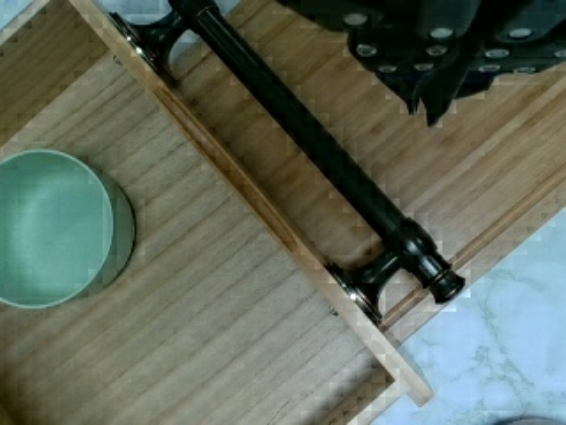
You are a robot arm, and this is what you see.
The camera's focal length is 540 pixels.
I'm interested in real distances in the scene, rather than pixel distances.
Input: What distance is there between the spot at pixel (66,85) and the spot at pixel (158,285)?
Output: 0.177m
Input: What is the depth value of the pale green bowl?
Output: 0.444m
